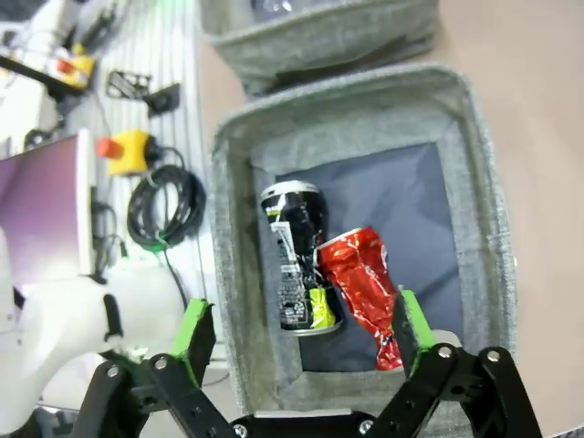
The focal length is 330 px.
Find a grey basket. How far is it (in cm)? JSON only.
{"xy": [345, 36], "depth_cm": 24.9}
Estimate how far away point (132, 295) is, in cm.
42.9
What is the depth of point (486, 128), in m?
0.20
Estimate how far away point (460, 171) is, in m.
0.27
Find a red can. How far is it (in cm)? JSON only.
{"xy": [351, 259], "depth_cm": 25.6}
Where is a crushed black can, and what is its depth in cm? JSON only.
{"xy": [293, 204], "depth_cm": 27.5}
